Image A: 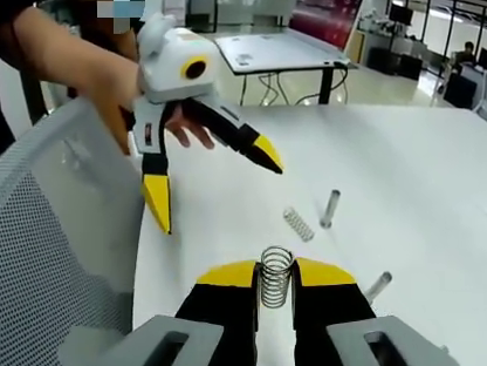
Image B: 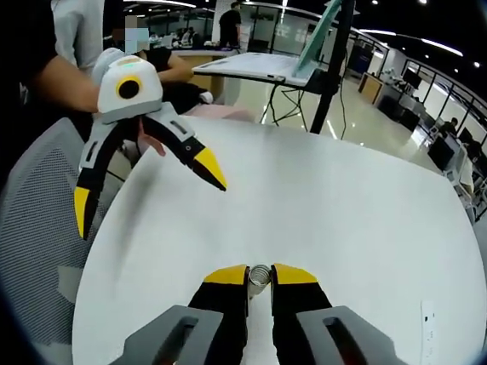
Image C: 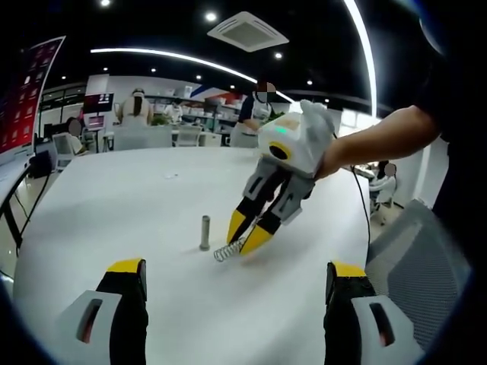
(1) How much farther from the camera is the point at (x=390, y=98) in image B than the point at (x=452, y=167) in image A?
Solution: 267.4 cm
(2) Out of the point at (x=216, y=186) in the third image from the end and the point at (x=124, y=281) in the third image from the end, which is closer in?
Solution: the point at (x=124, y=281) in the third image from the end
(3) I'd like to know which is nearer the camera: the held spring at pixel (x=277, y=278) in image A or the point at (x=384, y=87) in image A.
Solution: the held spring at pixel (x=277, y=278) in image A
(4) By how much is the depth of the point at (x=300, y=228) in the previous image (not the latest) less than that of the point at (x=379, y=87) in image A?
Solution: 320.1 cm
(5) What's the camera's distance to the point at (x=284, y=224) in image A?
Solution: 31.9 cm
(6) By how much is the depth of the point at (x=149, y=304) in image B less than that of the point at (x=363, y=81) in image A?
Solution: 347.3 cm
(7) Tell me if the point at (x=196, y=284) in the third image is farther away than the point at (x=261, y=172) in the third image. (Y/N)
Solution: N
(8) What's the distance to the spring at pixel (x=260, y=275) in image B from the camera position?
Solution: 11.2 cm
